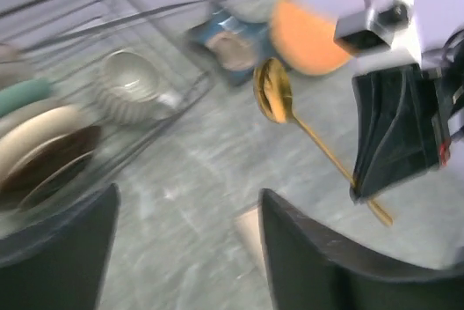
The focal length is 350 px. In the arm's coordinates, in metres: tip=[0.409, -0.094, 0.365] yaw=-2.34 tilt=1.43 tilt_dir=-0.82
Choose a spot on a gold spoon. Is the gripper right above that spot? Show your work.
Gold spoon: pixel (271, 83)
Going straight down, the gripper lands at: (104, 302)
Gap right in the image ≈ 0.071 m
Gap up in the image ≈ 0.115 m
Image right, in the arm's axes = (cos(yaw), sin(yaw)) = (cos(-2.34), sin(-2.34)) = (-0.696, -0.718)
Image up, in the arm's axes = (-sin(yaw), cos(yaw)) = (0.718, -0.696)
Move = gap right × image right + gap up × image up = 0.071 × (-0.696, -0.718) + 0.115 × (0.718, -0.696) = (0.033, -0.131) m
New position = tip + move = (0.409, -0.094) + (0.033, -0.131) = (0.442, -0.225) m
Distance to move = √(0.033² + (-0.131)²) = 0.135 m
Lined up (within 0.02 m)? 0.135 ≥ 0.02, so no
